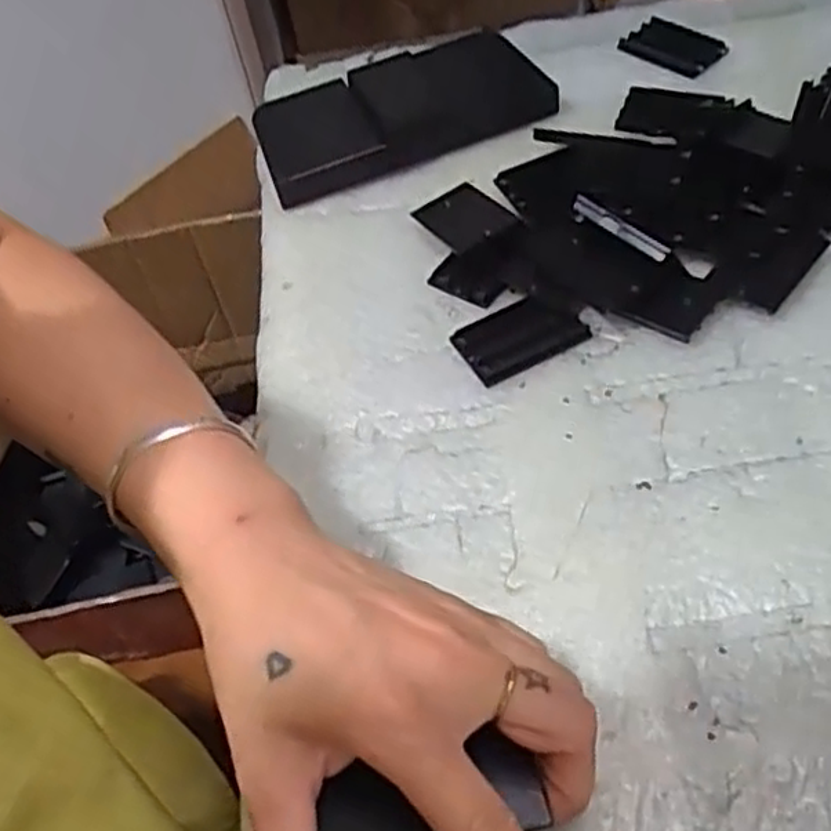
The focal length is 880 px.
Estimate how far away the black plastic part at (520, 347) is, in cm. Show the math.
Edges: (468, 365), (573, 315)
Real size ≈ 5.4 cm
Size in pixels = √((573 - 468)² + (365 - 315)²) = 116 px
Depth = focal length × real size / size in pixels = 880 × 5.4 / 116 = 41.0 cm
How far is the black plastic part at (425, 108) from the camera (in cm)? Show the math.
Edges: (265, 159), (535, 64)
Real size ≈ 16.4 cm
Size in pixels = √((535 - 265)² + (159 - 64)²) = 286 px
Depth = focal length × real size / size in pixels = 880 × 16.4 / 286 = 50.5 cm
